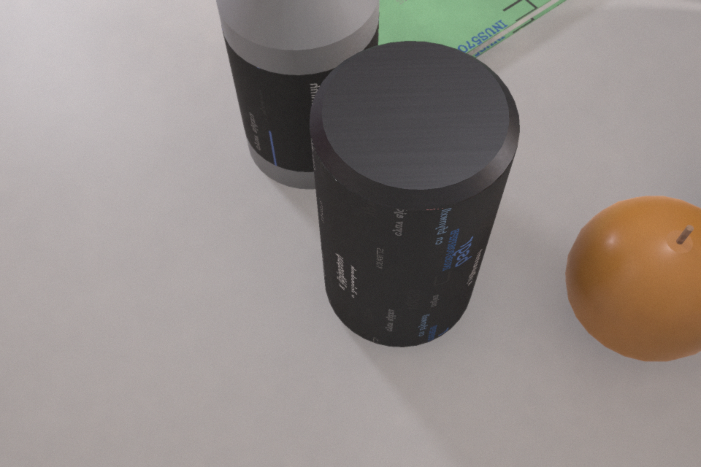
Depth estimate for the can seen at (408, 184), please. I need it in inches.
9 in
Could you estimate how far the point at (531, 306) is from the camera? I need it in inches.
13 in
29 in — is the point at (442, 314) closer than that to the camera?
Yes
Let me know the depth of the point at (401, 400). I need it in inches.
12 in
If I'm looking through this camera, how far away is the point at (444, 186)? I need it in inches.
9 in
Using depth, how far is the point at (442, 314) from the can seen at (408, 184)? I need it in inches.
4 in
